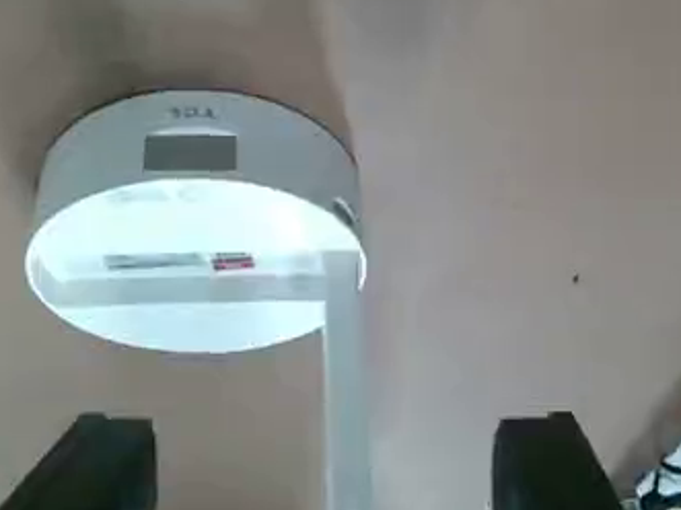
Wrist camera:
In this image, the depth of point (x=122, y=175) is roughly twenty-four centimetres.
Straight-line distance, the grey switch @ (x=188, y=151) to point (x=278, y=91): four centimetres.
From the viewpoint of this photo, the grey switch @ (x=188, y=151) is twenty-four centimetres away.
From the viewpoint of this photo, point (x=352, y=208) is twenty-eight centimetres away.
Of point (x=470, y=1) and point (x=478, y=494), nearest the camera position is point (x=470, y=1).
Of point (x=278, y=91) and point (x=441, y=184), the lower depth value goes to point (x=278, y=91).
From the lens, point (x=155, y=79) is about twenty-five centimetres away.
The direct distance between point (x=155, y=79) and point (x=441, y=184) works out to twelve centimetres.
